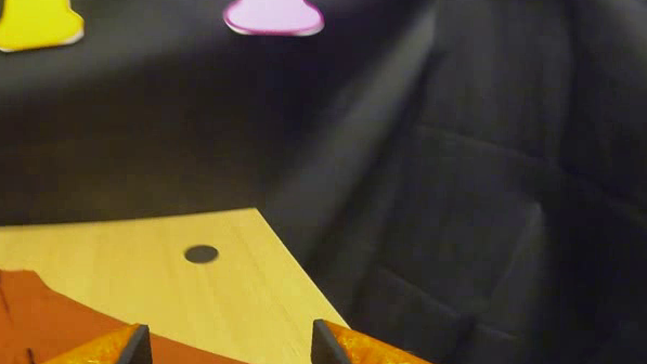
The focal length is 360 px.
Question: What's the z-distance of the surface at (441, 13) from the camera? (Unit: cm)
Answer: About 52.4 cm.

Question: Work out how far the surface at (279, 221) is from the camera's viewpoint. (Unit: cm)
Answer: Looks like 60.5 cm.

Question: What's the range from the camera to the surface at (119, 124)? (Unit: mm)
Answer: 421 mm.

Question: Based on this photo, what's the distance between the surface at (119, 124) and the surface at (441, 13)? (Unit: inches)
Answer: 22.5 in

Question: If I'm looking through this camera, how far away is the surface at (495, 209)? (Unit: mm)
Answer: Approximately 553 mm.

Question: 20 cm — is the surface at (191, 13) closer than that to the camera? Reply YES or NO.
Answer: NO

